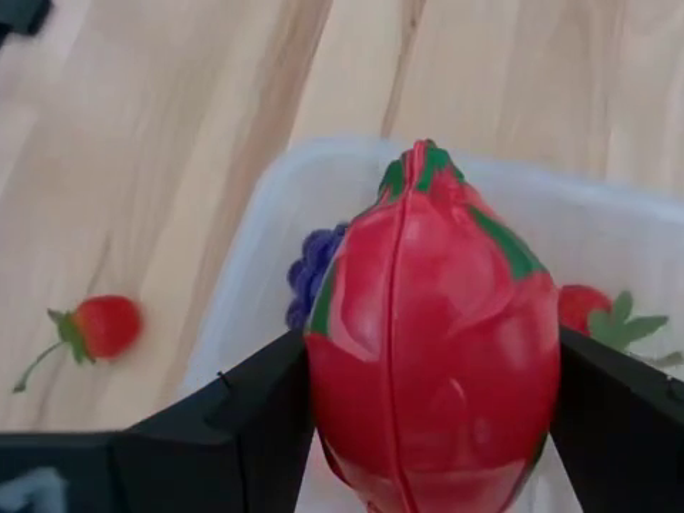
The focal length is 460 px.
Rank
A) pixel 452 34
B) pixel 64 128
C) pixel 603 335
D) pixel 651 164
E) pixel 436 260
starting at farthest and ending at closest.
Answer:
pixel 64 128, pixel 452 34, pixel 651 164, pixel 603 335, pixel 436 260

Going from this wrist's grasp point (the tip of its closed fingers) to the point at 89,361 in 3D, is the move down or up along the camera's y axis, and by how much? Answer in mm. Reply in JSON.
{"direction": "down", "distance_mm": 27}

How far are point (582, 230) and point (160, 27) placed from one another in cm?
23.9

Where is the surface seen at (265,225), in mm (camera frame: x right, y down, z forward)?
(-24, -10, 150)

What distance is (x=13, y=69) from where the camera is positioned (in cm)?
27.0

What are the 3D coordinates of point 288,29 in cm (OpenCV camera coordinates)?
(-2.7, -11.7, 23.9)

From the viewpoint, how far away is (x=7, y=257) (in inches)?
9.21

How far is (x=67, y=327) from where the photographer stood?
0.192 meters

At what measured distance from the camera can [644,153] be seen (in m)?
0.183

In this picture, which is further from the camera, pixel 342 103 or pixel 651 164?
pixel 342 103

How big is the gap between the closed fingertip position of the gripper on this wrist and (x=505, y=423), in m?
0.038

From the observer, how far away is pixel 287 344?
9.0cm

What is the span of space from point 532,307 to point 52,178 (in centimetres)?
24.9

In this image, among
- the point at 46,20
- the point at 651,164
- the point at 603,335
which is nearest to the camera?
the point at 603,335

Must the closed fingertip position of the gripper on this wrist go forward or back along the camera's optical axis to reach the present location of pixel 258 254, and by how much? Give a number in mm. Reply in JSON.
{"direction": "forward", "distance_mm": 44}

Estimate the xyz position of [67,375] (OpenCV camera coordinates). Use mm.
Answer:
(-119, 52, 209)

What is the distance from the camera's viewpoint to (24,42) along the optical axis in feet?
0.901

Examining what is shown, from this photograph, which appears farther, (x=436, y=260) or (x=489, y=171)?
(x=489, y=171)

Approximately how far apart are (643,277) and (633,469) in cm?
13.1

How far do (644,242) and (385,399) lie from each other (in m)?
0.155

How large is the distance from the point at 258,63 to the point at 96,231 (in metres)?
0.114

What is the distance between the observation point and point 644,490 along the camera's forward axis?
61 mm

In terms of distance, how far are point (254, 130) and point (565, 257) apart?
6.00 inches

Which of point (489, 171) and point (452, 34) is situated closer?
point (489, 171)

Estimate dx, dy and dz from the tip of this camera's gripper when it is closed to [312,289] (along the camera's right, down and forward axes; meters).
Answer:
(-0.029, -0.008, 0.042)

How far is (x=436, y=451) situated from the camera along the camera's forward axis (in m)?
0.071

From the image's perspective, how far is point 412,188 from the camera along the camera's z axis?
78mm
